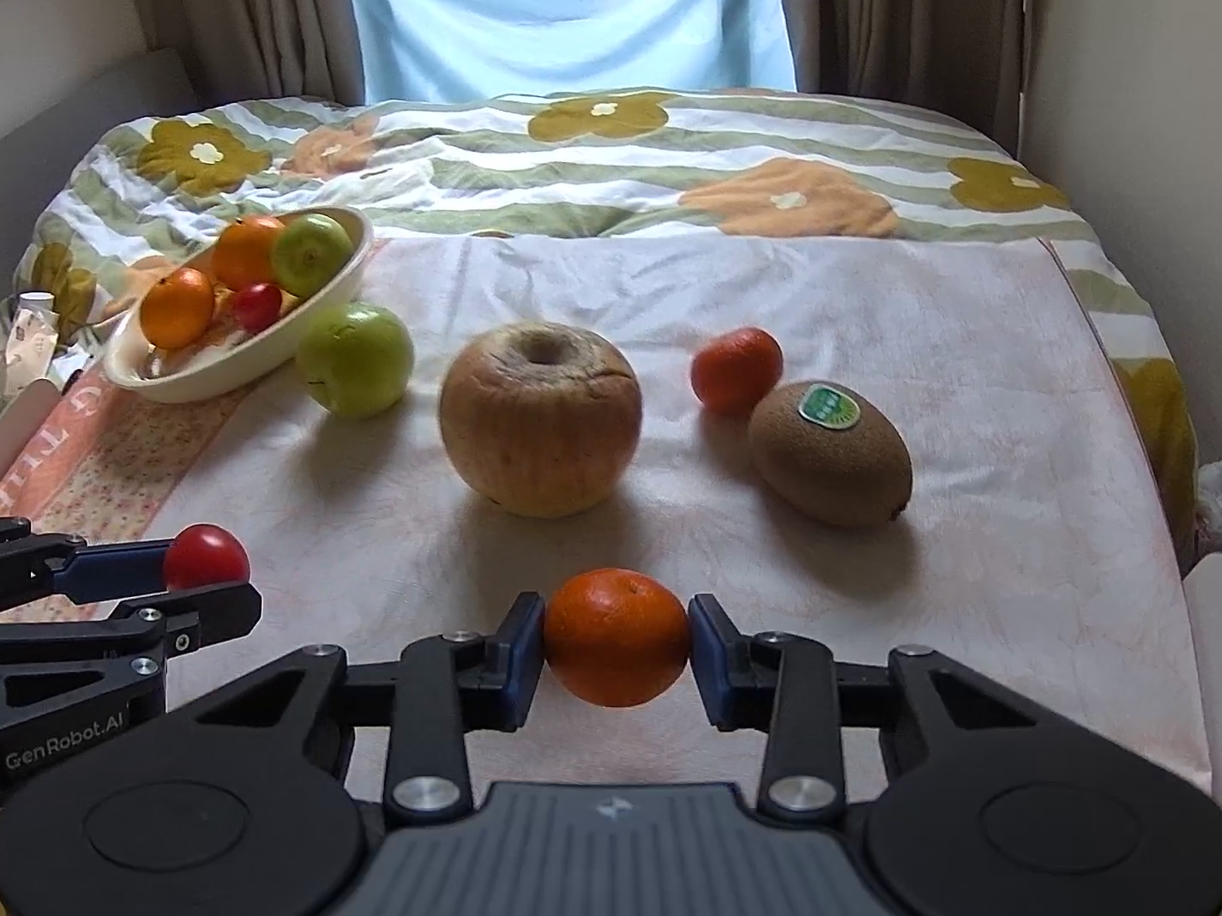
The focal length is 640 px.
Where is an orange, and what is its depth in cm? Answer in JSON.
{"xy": [615, 635], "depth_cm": 12.4}
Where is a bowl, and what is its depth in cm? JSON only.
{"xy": [215, 369], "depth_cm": 28.4}
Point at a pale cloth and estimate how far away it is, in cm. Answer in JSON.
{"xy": [1030, 558], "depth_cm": 19.7}
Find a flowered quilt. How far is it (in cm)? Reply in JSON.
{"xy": [739, 159], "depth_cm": 88.9}
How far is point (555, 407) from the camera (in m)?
0.197
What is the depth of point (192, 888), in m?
0.036
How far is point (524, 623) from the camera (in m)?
0.120
